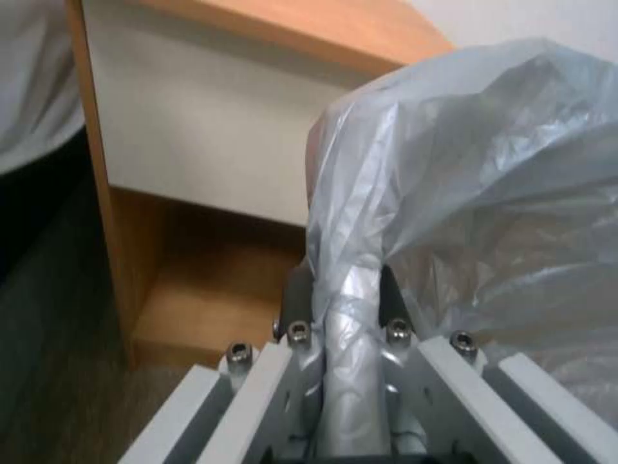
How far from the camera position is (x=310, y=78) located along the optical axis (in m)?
0.30

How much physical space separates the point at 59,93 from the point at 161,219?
22.9cm

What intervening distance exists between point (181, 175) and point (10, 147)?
14.5 cm

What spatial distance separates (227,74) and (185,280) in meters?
0.35

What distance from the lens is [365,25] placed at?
0.34 metres

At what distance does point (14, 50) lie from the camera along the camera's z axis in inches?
10.64

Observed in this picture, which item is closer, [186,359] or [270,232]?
[186,359]

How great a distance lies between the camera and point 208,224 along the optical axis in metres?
0.65

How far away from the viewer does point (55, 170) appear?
425 mm

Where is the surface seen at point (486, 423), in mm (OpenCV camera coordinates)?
(38, 30, 66)

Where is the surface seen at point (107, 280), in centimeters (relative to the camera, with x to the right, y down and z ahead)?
(-38.0, 6.5, 58.5)

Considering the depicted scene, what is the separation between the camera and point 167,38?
277 millimetres

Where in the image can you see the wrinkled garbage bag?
(483, 193)

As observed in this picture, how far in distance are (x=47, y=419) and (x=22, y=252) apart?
0.601 ft

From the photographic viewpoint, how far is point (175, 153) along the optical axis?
0.33 m

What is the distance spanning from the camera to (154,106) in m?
0.31

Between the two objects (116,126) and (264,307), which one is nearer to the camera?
(116,126)

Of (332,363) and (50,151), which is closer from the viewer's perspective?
(332,363)
